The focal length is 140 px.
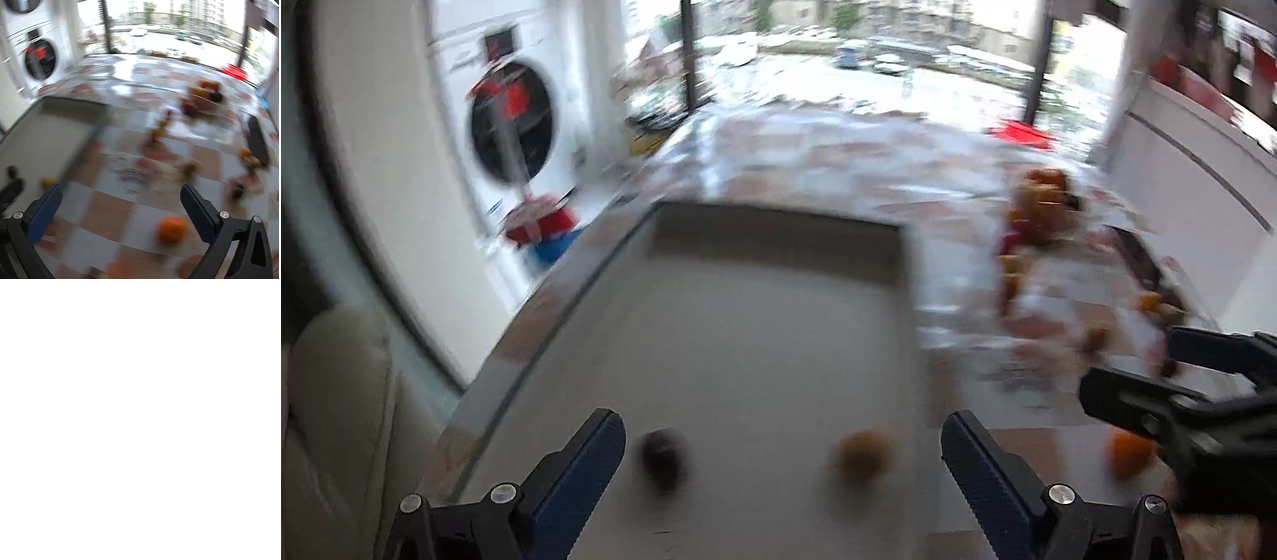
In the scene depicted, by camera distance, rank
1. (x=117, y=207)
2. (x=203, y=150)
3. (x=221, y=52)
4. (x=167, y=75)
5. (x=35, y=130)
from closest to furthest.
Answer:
(x=117, y=207), (x=203, y=150), (x=35, y=130), (x=167, y=75), (x=221, y=52)

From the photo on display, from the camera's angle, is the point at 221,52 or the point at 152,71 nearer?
the point at 152,71

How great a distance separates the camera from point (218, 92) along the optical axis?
0.995 feet

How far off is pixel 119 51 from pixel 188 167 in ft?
6.035

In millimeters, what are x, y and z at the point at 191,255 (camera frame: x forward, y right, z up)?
(132, 77, -153)

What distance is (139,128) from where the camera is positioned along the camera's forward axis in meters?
0.273

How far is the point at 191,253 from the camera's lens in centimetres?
13.4

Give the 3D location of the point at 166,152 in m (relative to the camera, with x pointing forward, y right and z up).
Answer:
(0.238, 0.047, -0.023)

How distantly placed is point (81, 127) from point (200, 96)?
0.856 feet

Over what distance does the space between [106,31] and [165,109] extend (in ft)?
5.771

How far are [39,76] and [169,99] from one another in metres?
1.221

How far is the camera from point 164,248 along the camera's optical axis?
0.141 m

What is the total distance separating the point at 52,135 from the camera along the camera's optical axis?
25.3 centimetres

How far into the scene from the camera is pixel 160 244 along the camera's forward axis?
145mm

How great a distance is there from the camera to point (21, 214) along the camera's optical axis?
51mm

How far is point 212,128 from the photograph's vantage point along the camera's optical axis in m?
0.279

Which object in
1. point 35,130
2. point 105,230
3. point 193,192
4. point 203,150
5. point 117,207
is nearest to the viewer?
point 193,192

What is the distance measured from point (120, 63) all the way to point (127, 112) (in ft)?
1.029

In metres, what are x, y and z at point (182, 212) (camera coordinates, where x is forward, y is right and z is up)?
(0.174, 0.064, -0.101)

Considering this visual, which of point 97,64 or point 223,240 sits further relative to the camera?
point 97,64

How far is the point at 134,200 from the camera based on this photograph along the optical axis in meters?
0.185

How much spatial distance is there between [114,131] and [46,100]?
8.61 inches

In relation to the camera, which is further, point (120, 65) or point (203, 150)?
point (120, 65)
